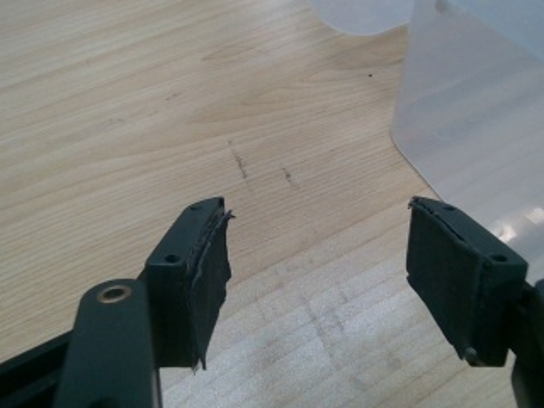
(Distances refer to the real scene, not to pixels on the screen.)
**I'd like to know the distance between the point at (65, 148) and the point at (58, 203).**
about 4.0 cm

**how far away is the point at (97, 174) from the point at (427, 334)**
about 18.7 cm

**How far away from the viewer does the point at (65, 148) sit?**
about 22.4 cm

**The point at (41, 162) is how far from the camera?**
about 22.1 cm

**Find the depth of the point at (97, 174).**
about 21.1 cm

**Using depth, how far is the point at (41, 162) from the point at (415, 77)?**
about 21.1 cm

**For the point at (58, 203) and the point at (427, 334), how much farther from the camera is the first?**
about 5.5 cm

